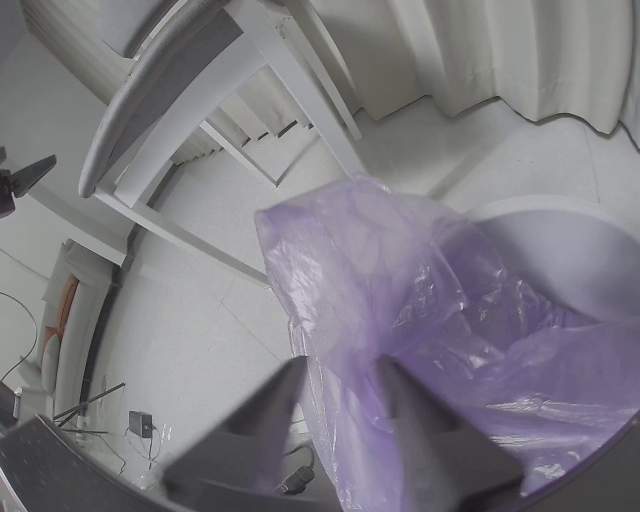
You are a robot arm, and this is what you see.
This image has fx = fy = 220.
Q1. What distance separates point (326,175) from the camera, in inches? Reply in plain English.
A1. The depth of point (326,175) is 24.3 in.

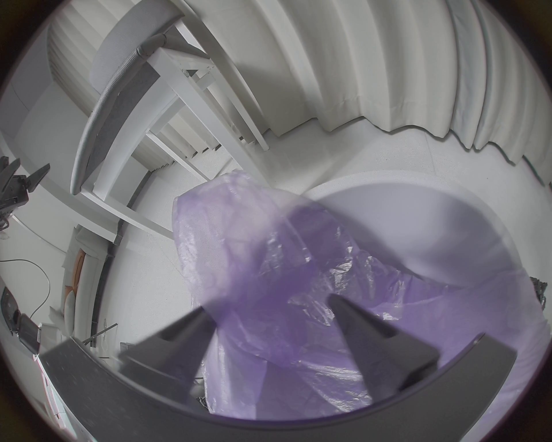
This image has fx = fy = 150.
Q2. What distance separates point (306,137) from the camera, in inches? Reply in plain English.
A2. The depth of point (306,137) is 21.1 in.

